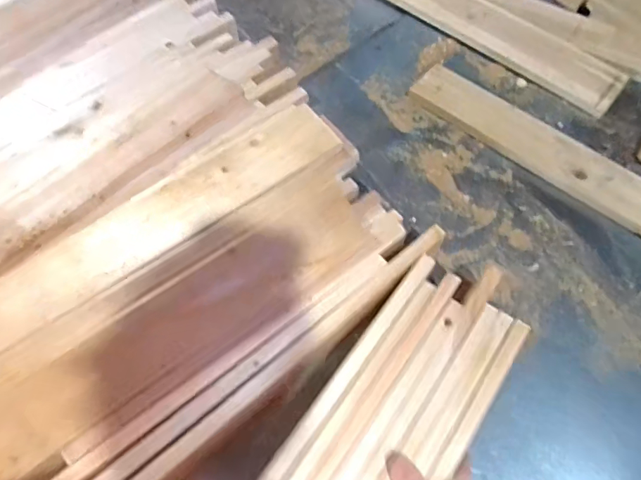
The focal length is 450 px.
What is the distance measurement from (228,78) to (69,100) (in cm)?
23.9

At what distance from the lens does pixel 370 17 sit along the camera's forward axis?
2.943ft

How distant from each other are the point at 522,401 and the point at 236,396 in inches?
14.10

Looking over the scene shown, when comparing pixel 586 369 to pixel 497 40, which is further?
pixel 497 40

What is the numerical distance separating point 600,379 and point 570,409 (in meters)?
0.058

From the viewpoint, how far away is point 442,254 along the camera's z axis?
643 mm

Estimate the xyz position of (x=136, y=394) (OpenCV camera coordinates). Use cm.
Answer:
(-20.0, 17.0, 47.9)

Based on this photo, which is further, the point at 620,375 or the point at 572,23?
the point at 572,23

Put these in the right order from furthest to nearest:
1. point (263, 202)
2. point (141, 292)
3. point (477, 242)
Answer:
point (477, 242) > point (263, 202) > point (141, 292)

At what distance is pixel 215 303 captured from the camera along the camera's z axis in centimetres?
50.2

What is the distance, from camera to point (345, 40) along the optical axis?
0.872 metres

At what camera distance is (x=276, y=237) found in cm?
51.7

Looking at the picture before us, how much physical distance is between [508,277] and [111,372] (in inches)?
20.66

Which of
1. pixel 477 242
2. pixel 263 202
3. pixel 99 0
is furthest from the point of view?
pixel 99 0

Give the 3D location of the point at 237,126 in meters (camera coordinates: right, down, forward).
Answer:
(-0.116, -0.158, 0.660)

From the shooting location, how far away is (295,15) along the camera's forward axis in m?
0.918

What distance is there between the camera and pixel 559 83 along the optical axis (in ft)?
2.582

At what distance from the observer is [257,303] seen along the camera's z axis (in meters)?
0.515

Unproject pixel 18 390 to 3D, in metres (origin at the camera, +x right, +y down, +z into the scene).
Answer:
(-0.297, 0.150, 0.439)

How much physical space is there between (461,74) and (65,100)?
0.642m

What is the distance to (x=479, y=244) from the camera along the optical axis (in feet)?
2.167

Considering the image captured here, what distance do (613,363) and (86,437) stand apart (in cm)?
64.1
